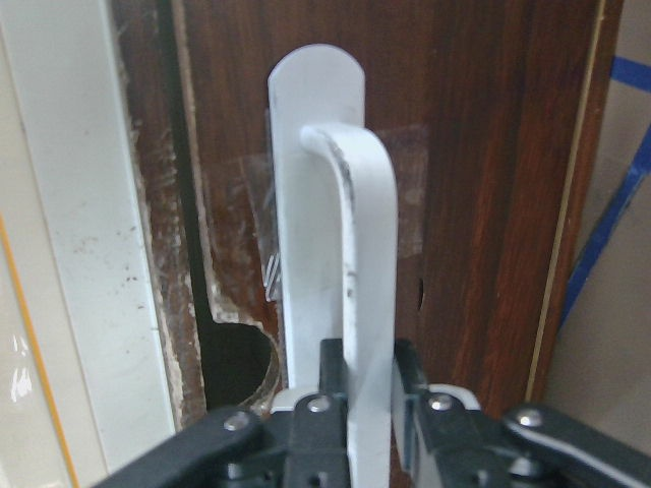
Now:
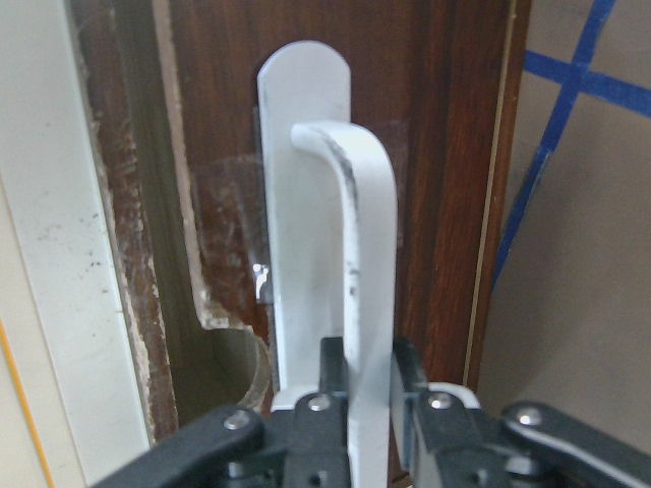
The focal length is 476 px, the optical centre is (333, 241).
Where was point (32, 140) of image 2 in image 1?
[70, 149]
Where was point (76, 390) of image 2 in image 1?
[108, 408]
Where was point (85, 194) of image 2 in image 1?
[123, 206]
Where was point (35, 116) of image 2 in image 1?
[74, 124]
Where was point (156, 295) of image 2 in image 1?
[192, 314]
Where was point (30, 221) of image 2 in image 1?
[66, 232]
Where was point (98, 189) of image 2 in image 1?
[136, 202]
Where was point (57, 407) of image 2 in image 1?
[88, 423]
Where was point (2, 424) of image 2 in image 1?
[34, 437]
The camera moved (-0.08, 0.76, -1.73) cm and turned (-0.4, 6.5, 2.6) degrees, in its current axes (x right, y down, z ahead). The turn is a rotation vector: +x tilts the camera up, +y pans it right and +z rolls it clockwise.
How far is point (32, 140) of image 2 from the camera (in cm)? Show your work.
Same point in image 1: (70, 149)
Lens distortion: small
With the camera's turn undone = (70, 149) rotated by (0.4, -6.5, -2.6) degrees = (-10, 153)
Disparity in x = -10 − 32 = -42 px
Pixels from centre = -10 − 333 = -343 px
Depth = (focal length × move right − pixels from centre × move ahead) / disparity = (476 × (-0.08) − (-343) × (-1.73)) / (-42) = (-38.08 − 593.39) / (-42) = -631.47 / (-42) = 15.0 cm
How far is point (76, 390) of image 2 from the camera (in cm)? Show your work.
Same point in image 1: (108, 408)
Lens distortion: small
With the camera's turn undone = (108, 408) rotated by (0.4, -6.5, -2.6) degrees = (47, 426)
Disparity in y = 426 − 390 = 36 px
Pixels from centre = 426 − 241 = 185 px
Depth = (focal length × move down − pixels from centre × move ahead) / disparity = (476 × 0.76 − 185 × (-1.73)) / 36 = (361.76 − (-320.05)) / 36 = 681.81 / 36 = 18.9 cm
